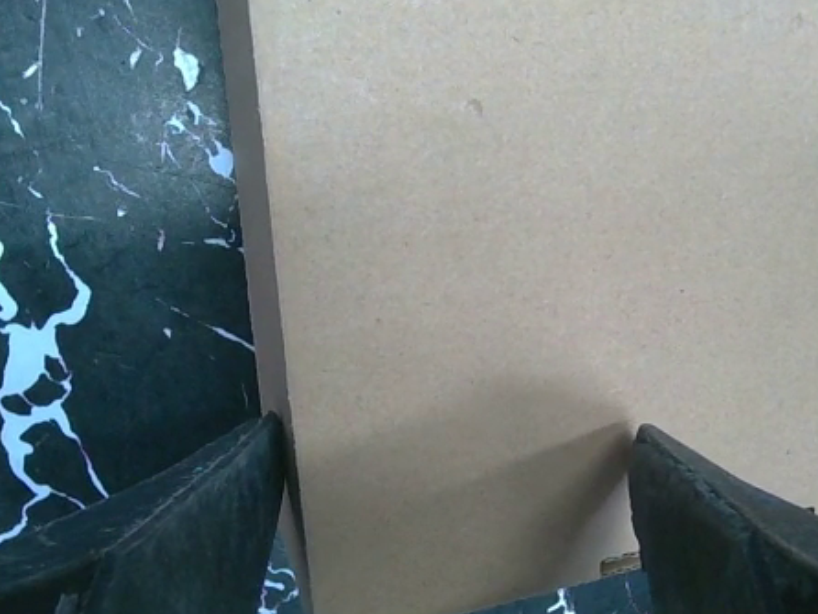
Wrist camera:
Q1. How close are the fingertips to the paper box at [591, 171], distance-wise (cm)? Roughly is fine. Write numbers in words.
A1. Six centimetres

